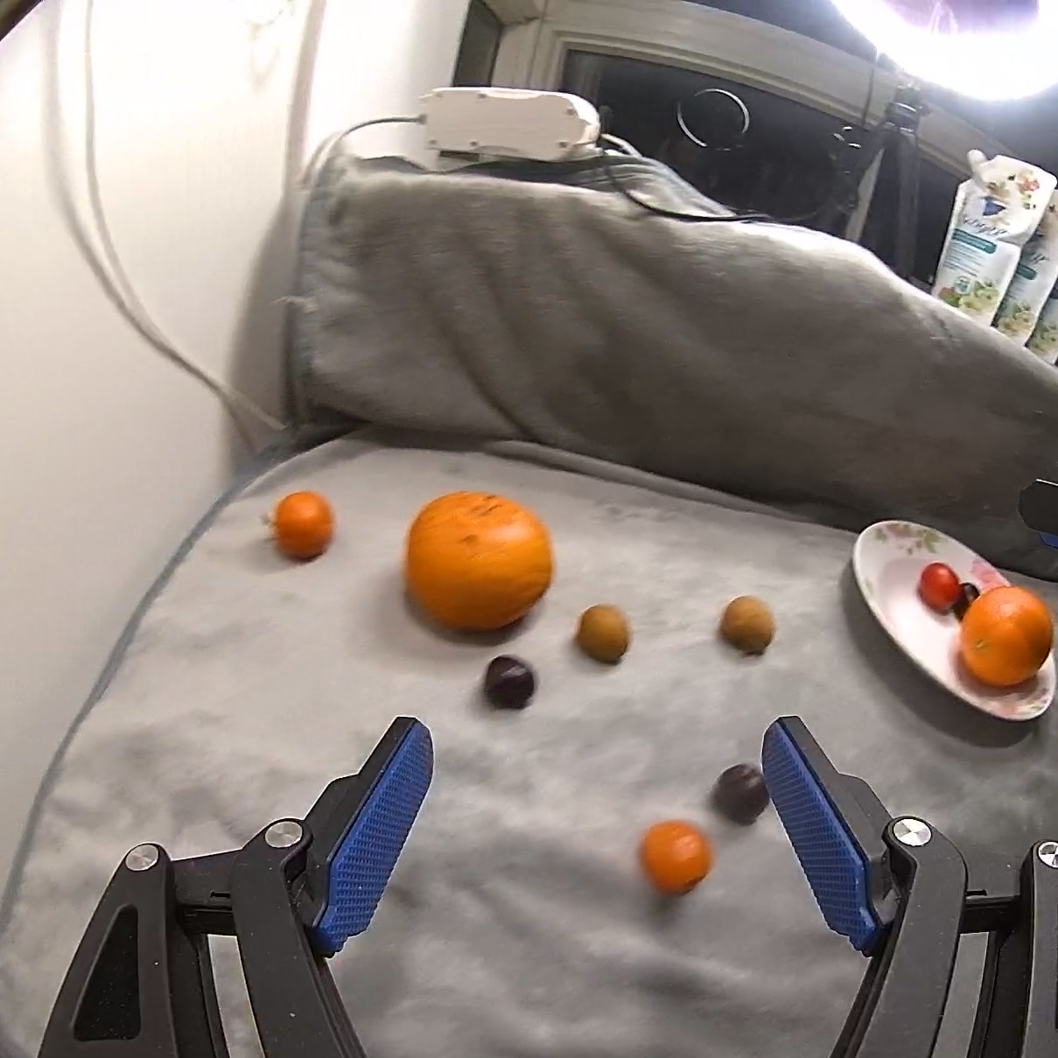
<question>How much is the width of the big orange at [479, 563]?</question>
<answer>The big orange at [479, 563] measures 68 mm across.</answer>
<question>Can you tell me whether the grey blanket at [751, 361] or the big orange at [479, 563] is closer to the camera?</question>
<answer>Out of the grey blanket at [751, 361] and the big orange at [479, 563], closest to the camera is the big orange.</answer>
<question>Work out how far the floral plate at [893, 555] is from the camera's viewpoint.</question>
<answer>Looking through the camera, the floral plate at [893, 555] is about 345 mm away.</answer>
